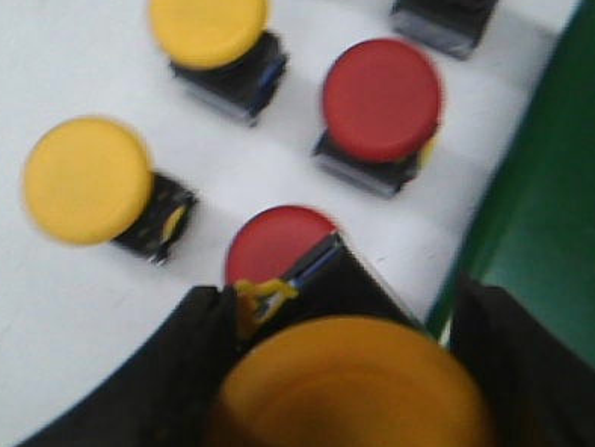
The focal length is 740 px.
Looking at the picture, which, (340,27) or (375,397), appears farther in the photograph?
(340,27)

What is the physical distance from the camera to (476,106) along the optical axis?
29.6cm

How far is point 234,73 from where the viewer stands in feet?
0.854

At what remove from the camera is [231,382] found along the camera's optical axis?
0.350 feet

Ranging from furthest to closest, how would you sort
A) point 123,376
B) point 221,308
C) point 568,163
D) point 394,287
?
point 394,287
point 568,163
point 221,308
point 123,376

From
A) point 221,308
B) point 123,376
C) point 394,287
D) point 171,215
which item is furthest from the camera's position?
point 394,287

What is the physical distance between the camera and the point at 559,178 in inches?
8.74

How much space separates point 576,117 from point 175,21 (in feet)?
0.418

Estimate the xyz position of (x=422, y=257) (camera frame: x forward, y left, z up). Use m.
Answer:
(0.290, -0.049, -0.013)

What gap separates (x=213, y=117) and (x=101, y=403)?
0.226 m

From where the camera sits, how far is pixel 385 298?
130 mm

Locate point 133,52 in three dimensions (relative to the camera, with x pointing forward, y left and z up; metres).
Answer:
(0.308, 0.068, 0.071)

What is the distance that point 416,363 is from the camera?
0.102 meters

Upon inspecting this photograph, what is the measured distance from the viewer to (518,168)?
8.84 inches

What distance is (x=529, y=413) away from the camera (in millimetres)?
90

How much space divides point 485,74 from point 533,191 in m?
0.091

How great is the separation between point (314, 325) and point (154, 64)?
224mm

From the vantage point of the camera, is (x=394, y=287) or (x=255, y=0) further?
(x=394, y=287)

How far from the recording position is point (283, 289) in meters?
0.131

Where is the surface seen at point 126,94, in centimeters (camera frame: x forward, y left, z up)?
(30.6, 7.0, 5.3)

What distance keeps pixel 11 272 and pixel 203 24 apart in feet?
0.447

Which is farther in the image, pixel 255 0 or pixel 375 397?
pixel 255 0

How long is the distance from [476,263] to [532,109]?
5.3cm
